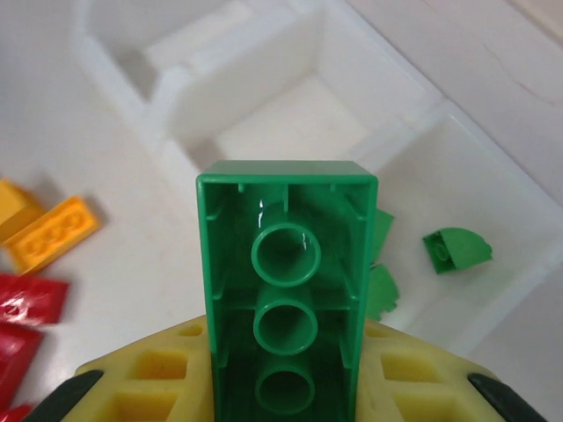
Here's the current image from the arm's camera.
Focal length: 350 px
- Point (470, 81): more than 100 mm from the lens or not? (Y/N)
- Y
- From where the camera stands, is point (497, 86) or point (193, 167) closer?
- Point (193, 167)
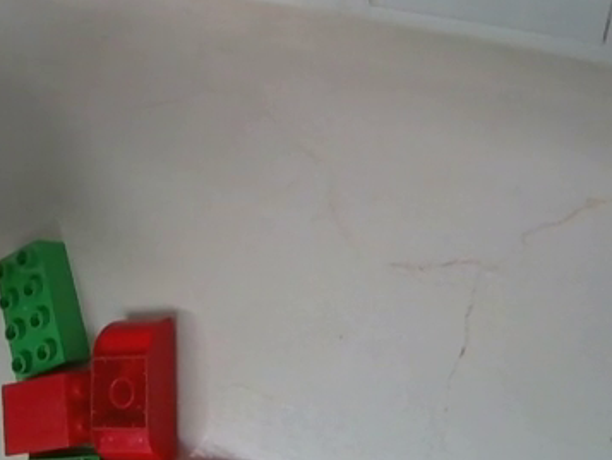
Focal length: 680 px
- Point (4, 265): more than 100 mm from the lens or not? (Y/N)
- Y
- From where the camera stands, is point (417, 433) or point (74, 273) closer?
- Point (417, 433)
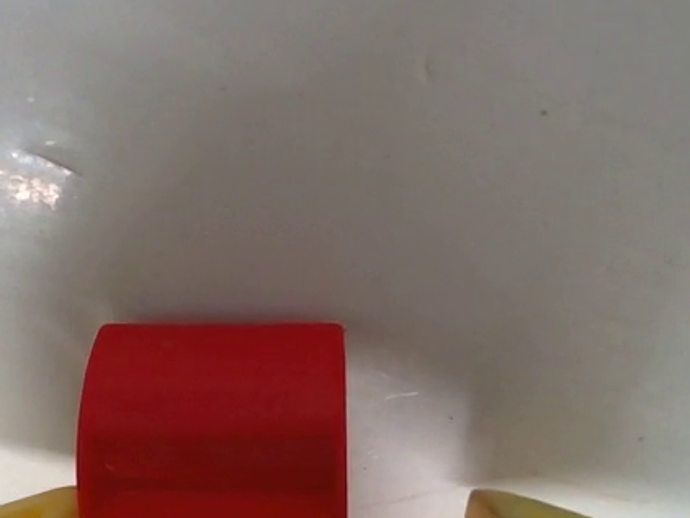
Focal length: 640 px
- Point (270, 110): more than 60 mm from the lens or not? (Y/N)
- Y
- From where the camera stands, is point (380, 450) or point (126, 61) closer?
- Point (126, 61)
